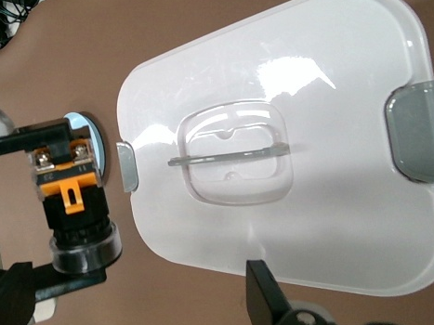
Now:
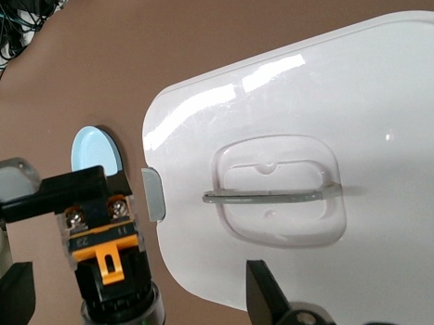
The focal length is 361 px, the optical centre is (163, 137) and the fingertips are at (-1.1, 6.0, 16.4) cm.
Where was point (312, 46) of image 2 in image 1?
[262, 19]
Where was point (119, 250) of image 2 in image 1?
[80, 186]
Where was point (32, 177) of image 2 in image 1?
[7, 124]
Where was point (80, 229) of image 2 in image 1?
[47, 167]
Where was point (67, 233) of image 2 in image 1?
[36, 170]
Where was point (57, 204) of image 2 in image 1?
[26, 143]
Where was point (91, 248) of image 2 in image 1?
[56, 182]
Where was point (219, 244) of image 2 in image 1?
[186, 208]
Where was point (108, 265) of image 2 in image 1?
[70, 197]
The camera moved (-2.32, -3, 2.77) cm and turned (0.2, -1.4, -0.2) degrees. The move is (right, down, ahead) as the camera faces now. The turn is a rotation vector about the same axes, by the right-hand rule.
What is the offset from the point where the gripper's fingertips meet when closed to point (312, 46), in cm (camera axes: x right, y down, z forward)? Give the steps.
In image 1: (262, 19)
Lens distortion: small
With the camera's turn undone = (262, 19) rotated by (-0.2, 1.4, 0.2) degrees = (272, 20)
Disparity in x = 272 - 312 = -40 px
Pixels from centre = 272 - 163 = 109 px
Depth = (focal length · move right - pixels from centre · move ahead) / disparity = (361 · (-2.32) - 109 · 2.77) / (-40) = (-837.52 - 301.93) / (-40) = -1139.45 / (-40) = 28.5 cm
Right of the camera = (x - centre x) · depth / focal length = (312 - 163) · 28.5 / 361 = 11.8 cm
Down from the camera = (y - centre y) · depth / focal length = (46 - 137) · 28.5 / 361 = -7.2 cm
Offset = (right, down, depth) - fingertips = (11.8, -7.2, 28.5) - (-1.1, 6.0, 16.4) = (12.9, -13.2, 12.1) cm
Between the fingers? no
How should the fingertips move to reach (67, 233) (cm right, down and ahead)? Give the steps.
In image 1: (36, 170)
Lens distortion: small
With the camera's turn undone = (36, 170) rotated by (-0.2, 1.4, 0.2) degrees = (46, 171)
Disparity in y = 171 - 233 = -62 px
Pixels from centre = 171 - 137 = 34 px
Depth = (focal length · move down - pixels from centre · move ahead) / disparity = (361 · (-3) - 34 · 2.77) / (-62) = (-1083 - 94.18) / (-62) = -1177.18 / (-62) = 19.0 cm
Right of the camera = (x - centre x) · depth / focal length = (67 - 163) · 19.0 / 361 = -5.1 cm
Down from the camera = (y - centre y) · depth / focal length = (233 - 137) · 19.0 / 361 = 5.1 cm
Offset = (right, down, depth) - fingertips = (-5.1, 5.1, 19.0) - (-1.1, 6.0, 16.4) = (-4.0, -0.9, 2.6) cm
Between the fingers? no
